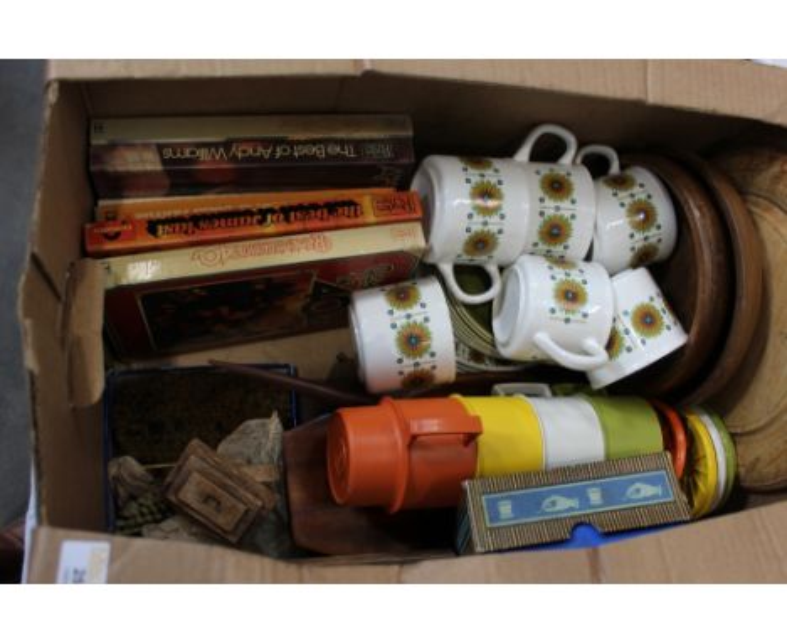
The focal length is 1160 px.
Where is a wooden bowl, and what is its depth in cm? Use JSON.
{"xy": [740, 281], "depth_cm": 106.3}
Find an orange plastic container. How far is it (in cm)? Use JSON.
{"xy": [402, 453], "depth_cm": 103.3}
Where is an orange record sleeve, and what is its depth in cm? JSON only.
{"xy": [239, 219], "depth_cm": 105.5}
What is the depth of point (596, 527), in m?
0.989
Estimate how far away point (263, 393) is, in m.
1.174
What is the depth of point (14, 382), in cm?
141.2
